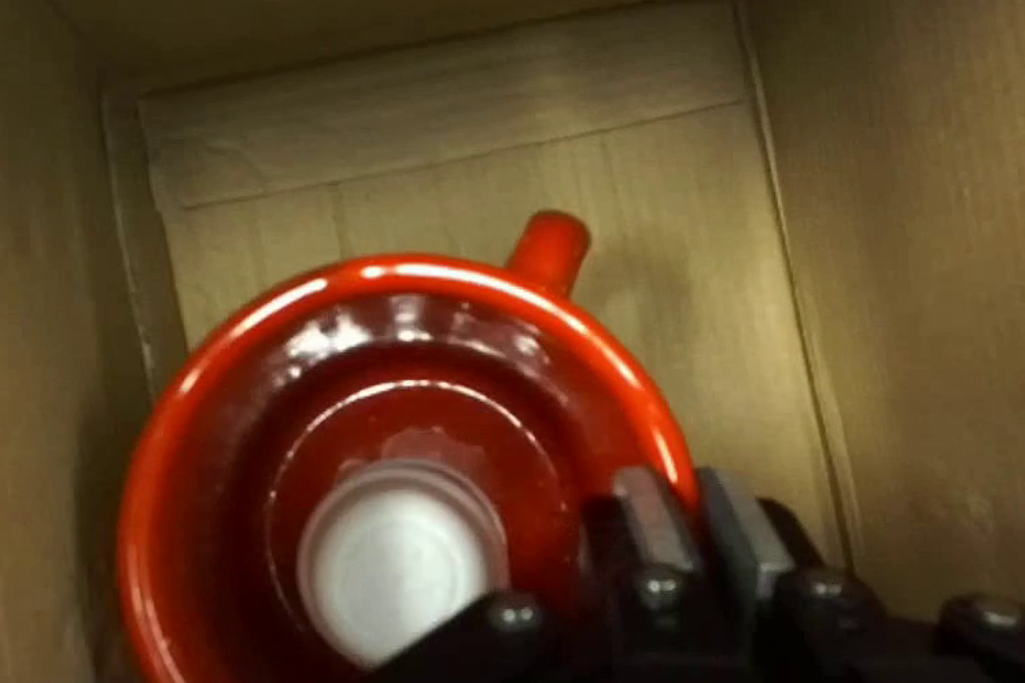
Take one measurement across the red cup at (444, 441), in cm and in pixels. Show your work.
Real size ≈ 8.6 cm
Edges: (119, 583), (632, 360)
Apparent size = sqrt((632 - 119)^2 + (583 - 360)^2) = 559 px
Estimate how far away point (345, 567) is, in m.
0.154
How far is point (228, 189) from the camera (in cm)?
24.3
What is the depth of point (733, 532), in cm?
14.8
